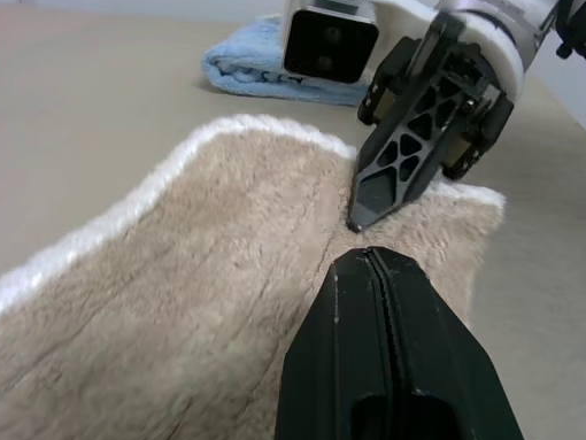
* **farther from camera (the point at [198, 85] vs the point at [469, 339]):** the point at [198, 85]
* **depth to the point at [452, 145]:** 191 mm
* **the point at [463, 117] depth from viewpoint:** 186 mm
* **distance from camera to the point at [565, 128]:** 370 mm
